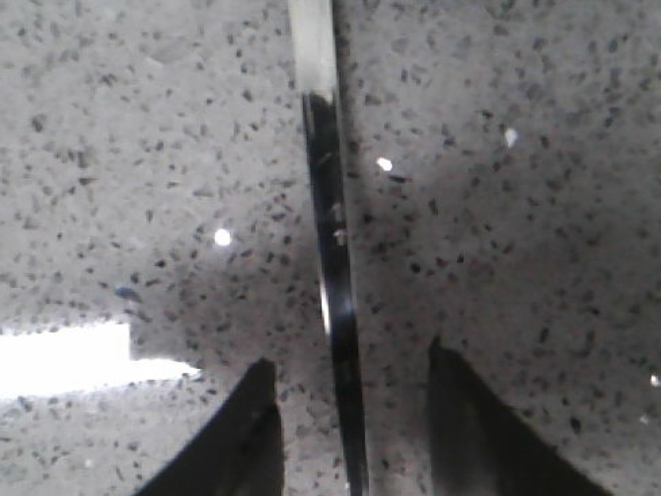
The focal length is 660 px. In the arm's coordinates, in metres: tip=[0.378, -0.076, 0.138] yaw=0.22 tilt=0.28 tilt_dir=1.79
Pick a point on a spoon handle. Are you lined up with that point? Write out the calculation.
Spoon handle: pixel (329, 233)
Going straight down, the gripper lands at: (358, 363)
Gap right in the image ≈ -0.005 m
Gap up in the image ≈ 0.028 m
Image right, in the arm's axes = (cos(yaw), sin(yaw)) = (cos(0.22), sin(0.22)) = (0.976, 0.218)
Image up, in the arm's axes = (-sin(yaw), cos(yaw)) = (-0.218, 0.976)
Move = gap right × image right + gap up × image up = -0.005 × (0.976, 0.218) + 0.028 × (-0.218, 0.976) = (-0.011, 0.026) m
Goal = tip + move = (0.378, -0.076) + (-0.011, 0.026) = (0.367, -0.050) m
Distance to move = √((-0.011)² + 0.026²) = 0.028 m
Lined up (within 0.02 m)? 0.028 ≥ 0.02, so no
